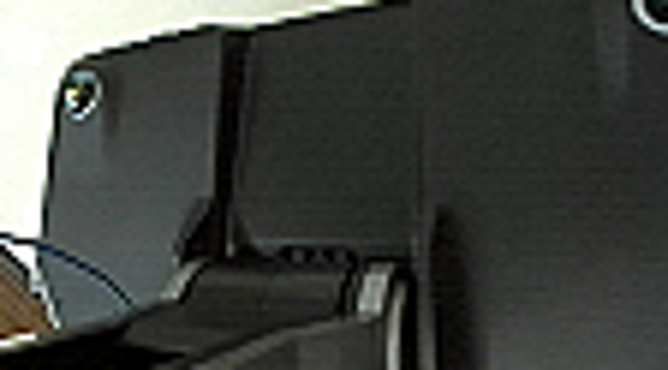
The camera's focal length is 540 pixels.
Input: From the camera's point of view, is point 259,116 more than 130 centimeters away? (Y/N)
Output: N
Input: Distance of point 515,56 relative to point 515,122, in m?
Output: 0.051
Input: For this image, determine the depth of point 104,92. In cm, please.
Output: 55.8
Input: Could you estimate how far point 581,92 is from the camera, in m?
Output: 0.410
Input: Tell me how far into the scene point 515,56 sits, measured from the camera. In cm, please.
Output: 42.4
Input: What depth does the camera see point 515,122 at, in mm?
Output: 418
